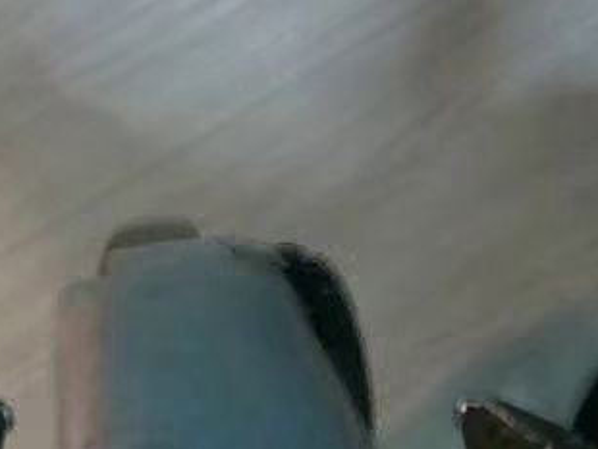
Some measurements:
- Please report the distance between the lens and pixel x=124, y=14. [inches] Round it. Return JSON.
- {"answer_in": 18}
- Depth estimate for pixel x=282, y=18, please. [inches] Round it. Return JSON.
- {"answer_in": 19}
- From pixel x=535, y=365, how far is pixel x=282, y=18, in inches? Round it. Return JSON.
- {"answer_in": 10}
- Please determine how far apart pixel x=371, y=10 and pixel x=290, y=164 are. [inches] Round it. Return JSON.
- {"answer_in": 4}
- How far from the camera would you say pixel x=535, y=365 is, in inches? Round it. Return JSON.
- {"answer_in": 20}
